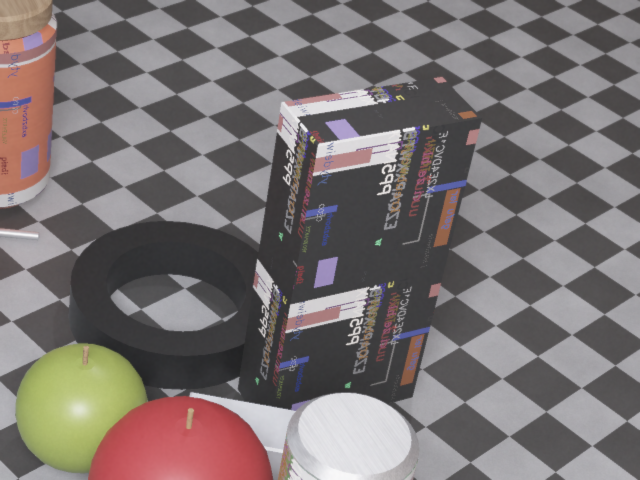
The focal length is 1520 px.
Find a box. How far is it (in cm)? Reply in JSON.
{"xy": [355, 241], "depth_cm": 71.7}
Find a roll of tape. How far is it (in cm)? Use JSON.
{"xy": [164, 256], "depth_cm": 85.9}
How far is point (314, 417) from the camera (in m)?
0.600
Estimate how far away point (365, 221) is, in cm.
71.2
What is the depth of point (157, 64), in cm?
104.6
